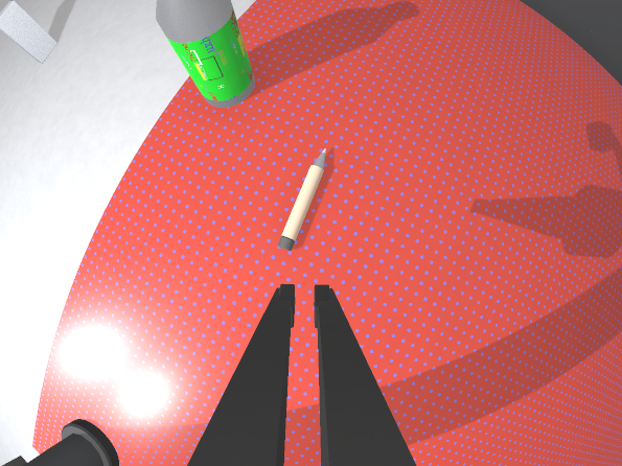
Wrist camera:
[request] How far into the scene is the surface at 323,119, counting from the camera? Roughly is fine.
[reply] It's 305 millimetres away.
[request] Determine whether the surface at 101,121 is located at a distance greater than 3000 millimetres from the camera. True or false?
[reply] false
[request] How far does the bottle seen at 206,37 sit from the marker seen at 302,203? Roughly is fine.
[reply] Approximately 170 millimetres.
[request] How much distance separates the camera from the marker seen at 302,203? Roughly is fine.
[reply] It's about 281 millimetres away.
